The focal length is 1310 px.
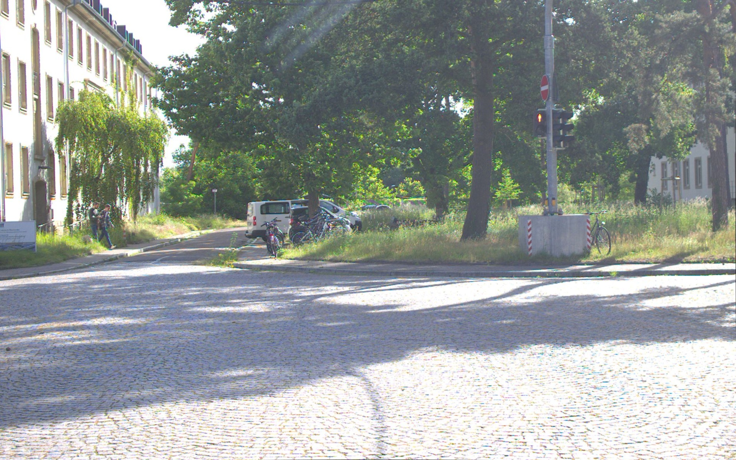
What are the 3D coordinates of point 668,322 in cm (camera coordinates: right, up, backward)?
(370, -118, -1607)

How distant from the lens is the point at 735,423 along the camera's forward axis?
9.00 metres

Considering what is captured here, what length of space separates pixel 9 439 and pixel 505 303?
11133 mm

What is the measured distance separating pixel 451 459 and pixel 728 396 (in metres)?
3.29

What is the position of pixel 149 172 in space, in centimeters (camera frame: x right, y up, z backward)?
(-1001, 243, -6094)

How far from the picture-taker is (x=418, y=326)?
15950mm

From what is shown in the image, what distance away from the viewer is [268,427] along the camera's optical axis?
8800mm

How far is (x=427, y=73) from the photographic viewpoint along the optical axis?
33.8m

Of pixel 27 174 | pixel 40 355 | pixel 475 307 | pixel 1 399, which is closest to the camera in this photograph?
pixel 1 399

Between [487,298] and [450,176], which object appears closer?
[487,298]

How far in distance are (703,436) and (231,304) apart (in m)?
12.0

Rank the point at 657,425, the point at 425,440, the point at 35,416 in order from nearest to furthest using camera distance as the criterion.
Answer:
the point at 425,440 → the point at 657,425 → the point at 35,416

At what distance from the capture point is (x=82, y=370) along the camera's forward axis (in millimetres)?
12196

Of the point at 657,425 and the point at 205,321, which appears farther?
the point at 205,321

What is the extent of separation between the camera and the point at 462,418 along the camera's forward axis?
359 inches

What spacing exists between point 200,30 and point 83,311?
35042 mm

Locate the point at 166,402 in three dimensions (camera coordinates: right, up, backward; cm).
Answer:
(-151, -133, -993)

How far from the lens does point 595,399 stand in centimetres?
993

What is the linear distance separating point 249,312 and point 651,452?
35.5 feet

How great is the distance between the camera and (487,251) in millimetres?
30659

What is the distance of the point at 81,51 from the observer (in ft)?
217

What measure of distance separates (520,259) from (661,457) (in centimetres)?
2193

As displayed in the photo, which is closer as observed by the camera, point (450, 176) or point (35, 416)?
point (35, 416)
